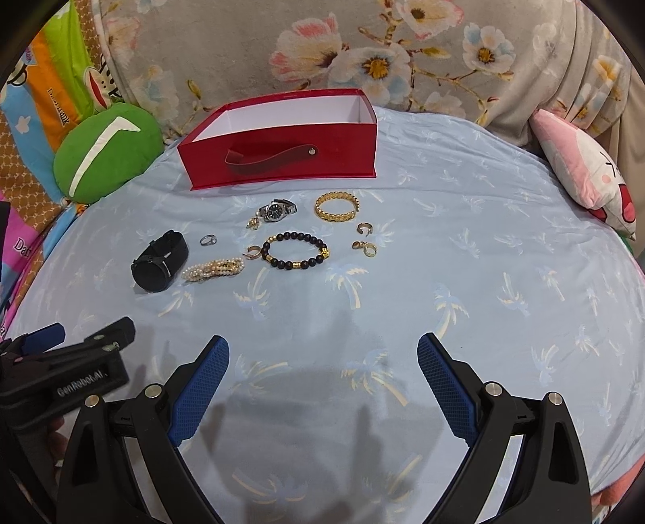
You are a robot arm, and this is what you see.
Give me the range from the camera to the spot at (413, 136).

47.8 cm

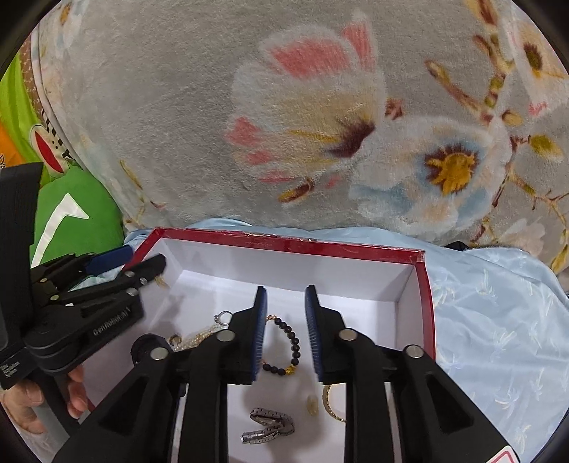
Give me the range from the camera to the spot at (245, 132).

22.2 cm

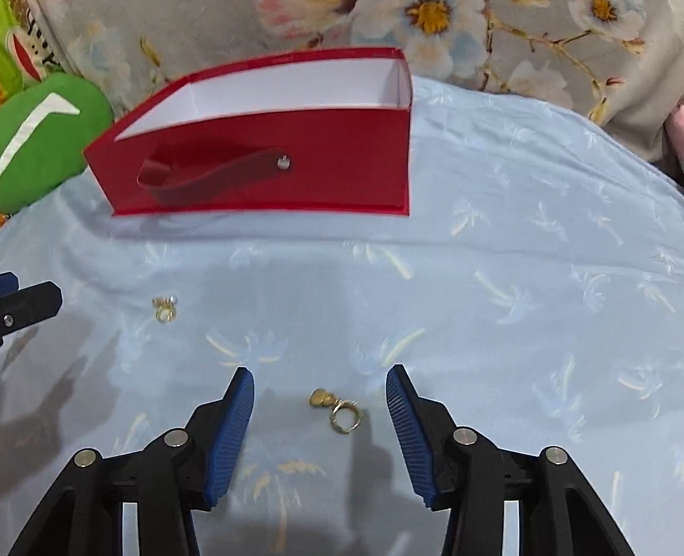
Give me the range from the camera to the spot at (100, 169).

25.7 cm

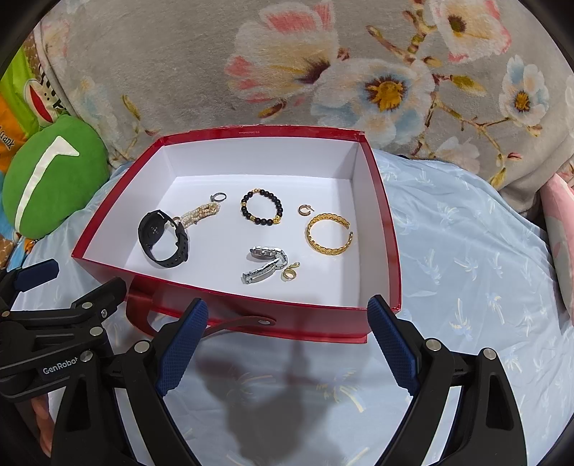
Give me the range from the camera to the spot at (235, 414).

15.0 cm

